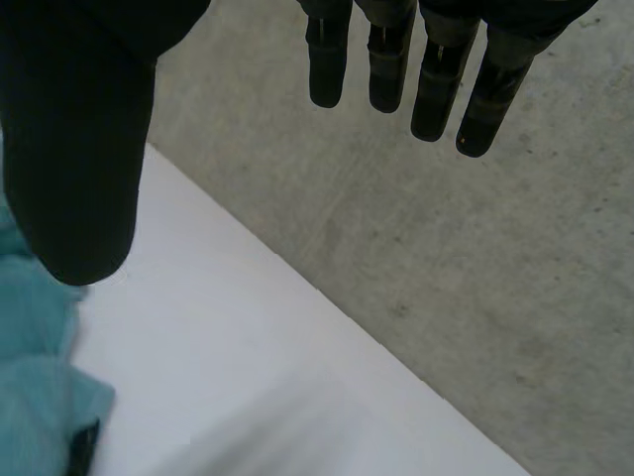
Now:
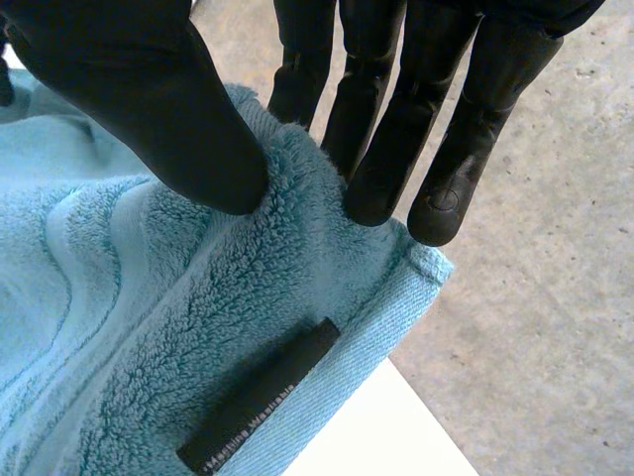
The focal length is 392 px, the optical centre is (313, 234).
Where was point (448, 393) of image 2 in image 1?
[523, 425]
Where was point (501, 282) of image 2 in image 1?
[554, 278]
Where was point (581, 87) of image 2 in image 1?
[590, 40]
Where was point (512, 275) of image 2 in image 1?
[565, 268]
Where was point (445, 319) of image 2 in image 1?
[498, 337]
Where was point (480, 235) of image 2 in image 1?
[515, 229]
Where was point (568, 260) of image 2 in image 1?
[627, 236]
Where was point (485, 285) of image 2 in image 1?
[535, 285]
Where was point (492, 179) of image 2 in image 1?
[513, 163]
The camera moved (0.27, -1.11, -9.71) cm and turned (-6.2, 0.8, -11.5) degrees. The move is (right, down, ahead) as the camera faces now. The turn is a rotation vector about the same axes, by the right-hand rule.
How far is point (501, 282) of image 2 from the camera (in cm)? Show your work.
Same point in image 1: (554, 278)
Lens distortion: small
Corrected for the turn = (554, 278) rotated by (6.2, -0.8, 11.5) degrees = (534, 281)
Disparity in x = 534 - 501 = 33 px
Pixels from centre = 534 - 313 = 221 px
Depth = (focal length × move right - pixels from centre × move ahead) / disparity = (392 × 0.27 - 221 × (-9.71)) / 33 = (105.84 - (-2145.91)) / 33 = 2251.75 / 33 = 68.2 cm
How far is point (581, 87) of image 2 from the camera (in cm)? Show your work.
Same point in image 1: (590, 40)
Lens distortion: small
Corrected for the turn = (590, 40) rotated by (6.2, -0.8, 11.5) degrees = (635, 50)
Disparity in x = 635 - 581 = 54 px
Pixels from centre = 635 - 313 = 322 px
Depth = (focal length × move right - pixels from centre × move ahead) / disparity = (392 × 0.27 - 322 × (-9.71)) / 54 = (105.84 - (-3126.62)) / 54 = 3232.46 / 54 = 59.9 cm
